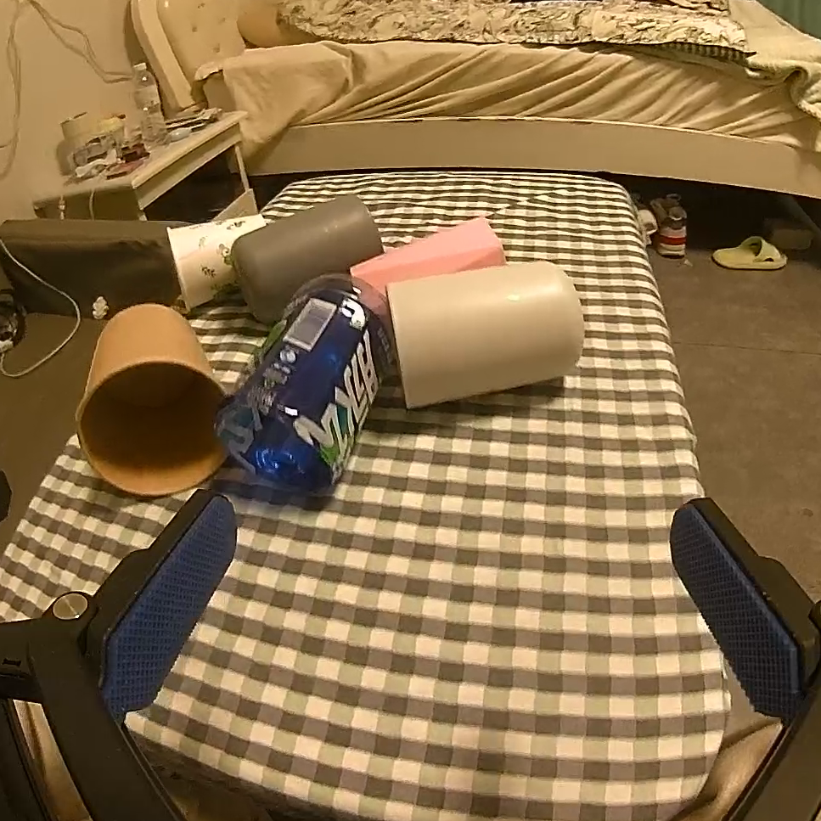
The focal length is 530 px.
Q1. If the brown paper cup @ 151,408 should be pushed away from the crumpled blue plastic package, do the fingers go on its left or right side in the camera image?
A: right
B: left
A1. A: right

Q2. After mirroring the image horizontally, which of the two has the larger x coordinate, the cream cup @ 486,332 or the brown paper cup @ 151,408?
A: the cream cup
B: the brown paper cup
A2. B: the brown paper cup

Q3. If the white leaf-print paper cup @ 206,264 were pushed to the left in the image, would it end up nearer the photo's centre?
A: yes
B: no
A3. B: no

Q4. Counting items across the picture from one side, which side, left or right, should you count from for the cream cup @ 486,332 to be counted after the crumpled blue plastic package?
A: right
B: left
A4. B: left

